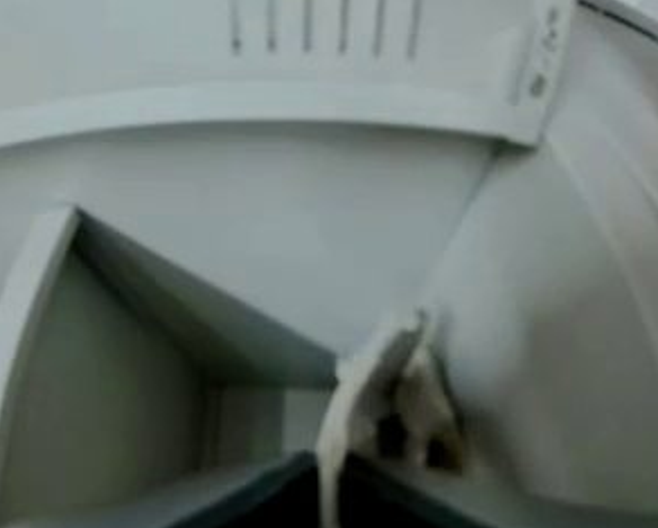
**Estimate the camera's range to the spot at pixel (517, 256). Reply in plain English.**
About 11.4 cm.

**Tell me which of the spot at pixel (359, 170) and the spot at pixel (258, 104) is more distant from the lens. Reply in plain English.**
the spot at pixel (359, 170)

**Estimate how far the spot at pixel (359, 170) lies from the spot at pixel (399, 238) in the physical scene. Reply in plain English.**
4.6 cm

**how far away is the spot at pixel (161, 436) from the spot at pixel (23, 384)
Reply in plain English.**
Around 17.3 cm.

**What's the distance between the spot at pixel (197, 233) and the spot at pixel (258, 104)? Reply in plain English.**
It comes to 8.3 cm.

